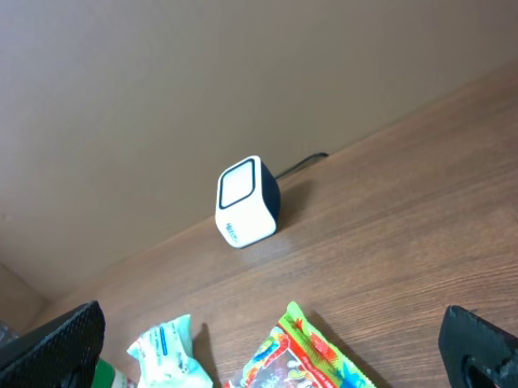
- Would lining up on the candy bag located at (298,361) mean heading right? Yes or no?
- Yes.
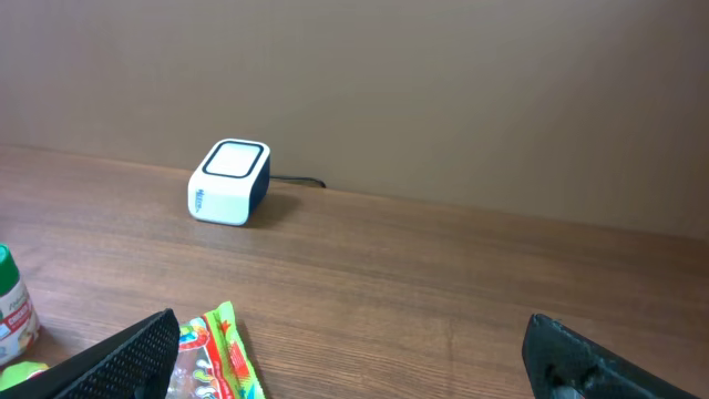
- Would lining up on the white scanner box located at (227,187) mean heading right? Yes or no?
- No.
